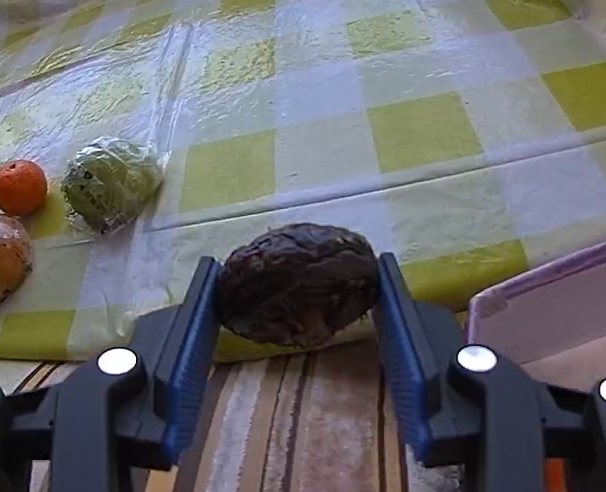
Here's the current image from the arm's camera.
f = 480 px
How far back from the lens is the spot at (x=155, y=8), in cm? Roughly 45.5 centimeters from the viewpoint.
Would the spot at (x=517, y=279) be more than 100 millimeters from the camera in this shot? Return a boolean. True
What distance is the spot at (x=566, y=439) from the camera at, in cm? The spot at (x=566, y=439) sits about 7.0 centimeters away.
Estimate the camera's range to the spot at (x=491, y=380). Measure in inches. About 3.0 inches.
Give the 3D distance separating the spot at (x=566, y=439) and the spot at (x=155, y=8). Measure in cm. My estimate is 52.2 centimeters.
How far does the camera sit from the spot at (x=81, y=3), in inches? Its depth is about 20.6 inches.
